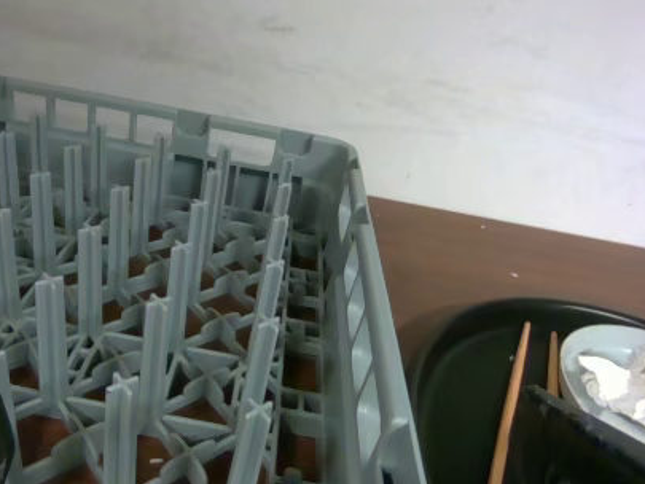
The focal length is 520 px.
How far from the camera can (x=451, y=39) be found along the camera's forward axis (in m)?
0.549

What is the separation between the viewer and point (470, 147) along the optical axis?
609 millimetres

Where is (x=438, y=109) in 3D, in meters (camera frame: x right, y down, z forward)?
(0.126, -0.147, 0.585)

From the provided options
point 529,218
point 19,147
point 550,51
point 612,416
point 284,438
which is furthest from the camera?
point 529,218

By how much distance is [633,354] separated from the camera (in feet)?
1.448

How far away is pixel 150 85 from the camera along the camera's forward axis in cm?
56.3

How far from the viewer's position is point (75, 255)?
0.386 m

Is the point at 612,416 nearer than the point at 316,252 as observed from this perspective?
Yes

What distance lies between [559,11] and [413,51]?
0.476ft

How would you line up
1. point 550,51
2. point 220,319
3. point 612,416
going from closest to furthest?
1. point 220,319
2. point 612,416
3. point 550,51

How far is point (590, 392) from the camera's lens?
1.242ft

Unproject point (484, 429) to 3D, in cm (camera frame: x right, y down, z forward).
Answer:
(10.2, 11.9, 34.3)

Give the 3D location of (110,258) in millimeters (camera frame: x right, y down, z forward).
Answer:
(-145, 11, 340)

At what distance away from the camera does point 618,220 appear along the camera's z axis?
65.9 centimetres

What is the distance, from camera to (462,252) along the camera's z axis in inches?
22.19

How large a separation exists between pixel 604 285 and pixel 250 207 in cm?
37.6

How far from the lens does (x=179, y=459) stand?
0.809 feet

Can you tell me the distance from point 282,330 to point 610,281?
401mm

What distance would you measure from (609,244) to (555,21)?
11.09 inches

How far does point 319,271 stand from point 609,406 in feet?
0.739

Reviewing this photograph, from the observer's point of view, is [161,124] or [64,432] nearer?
[64,432]

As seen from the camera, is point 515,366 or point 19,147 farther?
point 19,147

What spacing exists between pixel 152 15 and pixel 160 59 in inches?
1.81
